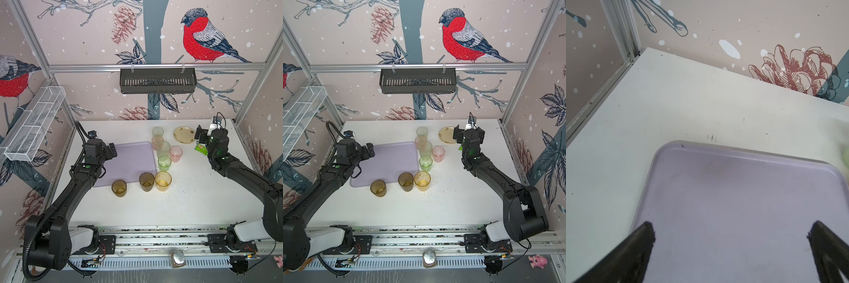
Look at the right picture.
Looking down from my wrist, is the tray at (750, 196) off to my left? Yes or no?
no
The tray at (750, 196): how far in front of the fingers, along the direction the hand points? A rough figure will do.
15 cm
